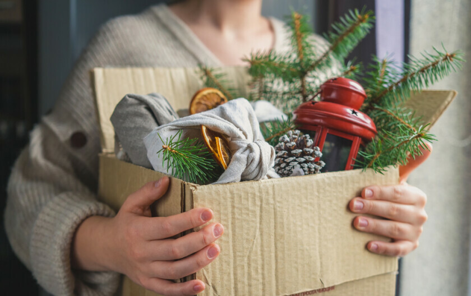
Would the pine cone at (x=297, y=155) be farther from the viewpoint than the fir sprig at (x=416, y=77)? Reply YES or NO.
NO
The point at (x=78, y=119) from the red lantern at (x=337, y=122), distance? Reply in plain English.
They're about 50.0 centimetres apart.
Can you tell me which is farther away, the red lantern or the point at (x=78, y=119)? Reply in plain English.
The point at (x=78, y=119) lies farther out.
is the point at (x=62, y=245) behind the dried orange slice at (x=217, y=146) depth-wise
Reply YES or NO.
YES
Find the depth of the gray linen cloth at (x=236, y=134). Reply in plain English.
Depth: 55.7 centimetres.
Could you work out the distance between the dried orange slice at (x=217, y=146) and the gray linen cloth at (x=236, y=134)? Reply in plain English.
Best guess: 2.7 centimetres.
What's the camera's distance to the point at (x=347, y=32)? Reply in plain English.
The camera is 77.3 centimetres from the point at (x=347, y=32).
